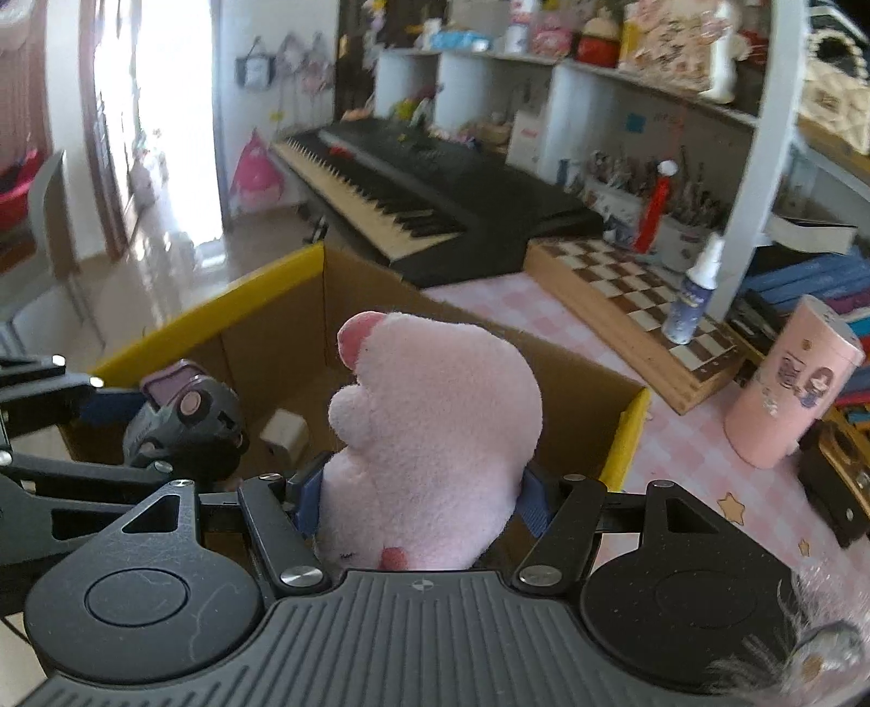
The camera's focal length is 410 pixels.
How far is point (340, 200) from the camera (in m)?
0.635
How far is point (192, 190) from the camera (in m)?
2.179
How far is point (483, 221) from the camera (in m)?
0.537
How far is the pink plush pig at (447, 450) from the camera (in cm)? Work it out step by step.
Physical size ≈ 5.4 cm
Opposite edges: (343, 440), (529, 459)
Size in pixels = √((529 − 343)² + (459 − 440)²) = 187 px
Distance = focal length × physical size / size in pixels = 410 × 5.4 / 187 = 11.8 cm
